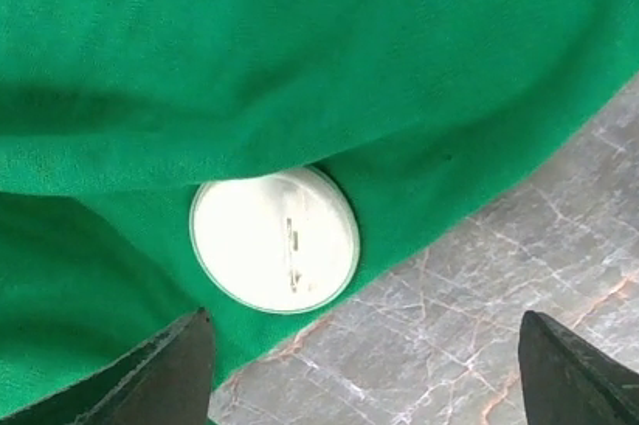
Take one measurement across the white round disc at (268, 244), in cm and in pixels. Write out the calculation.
Physical size ≈ 4.2 cm
Endpoints: (197, 256), (357, 231)
Size in the image = sqrt((357 - 197)^2 + (256 - 231)^2) = 162 px
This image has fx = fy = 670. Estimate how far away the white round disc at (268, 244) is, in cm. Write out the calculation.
Distance = focal length * physical size / size in the image = 670 * 4.2 / 162 = 17.4 cm
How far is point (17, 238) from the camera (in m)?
0.157
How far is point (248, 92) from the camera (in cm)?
14.4
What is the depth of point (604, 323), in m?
0.169
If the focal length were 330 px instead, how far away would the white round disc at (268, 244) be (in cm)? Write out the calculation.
Distance = focal length * physical size / size in the image = 330 * 4.2 / 162 = 8.6 cm
